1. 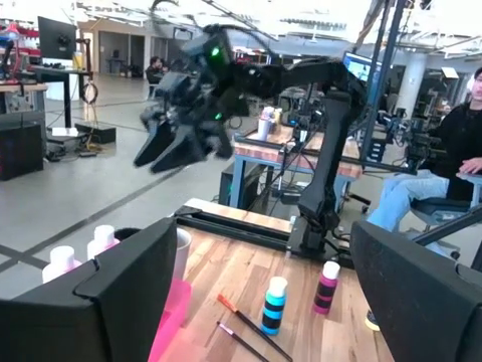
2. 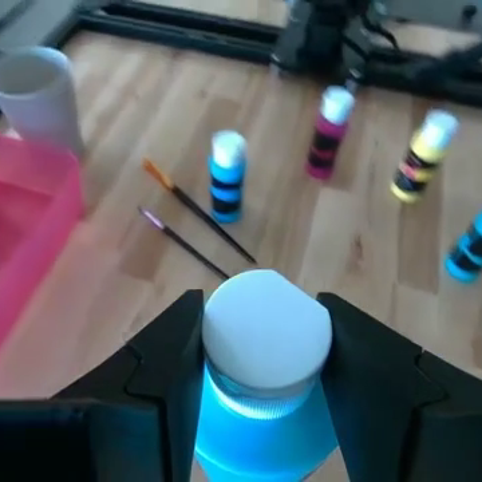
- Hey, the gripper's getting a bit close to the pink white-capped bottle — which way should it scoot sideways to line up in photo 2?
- Right
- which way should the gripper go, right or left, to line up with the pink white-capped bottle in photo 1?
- Left
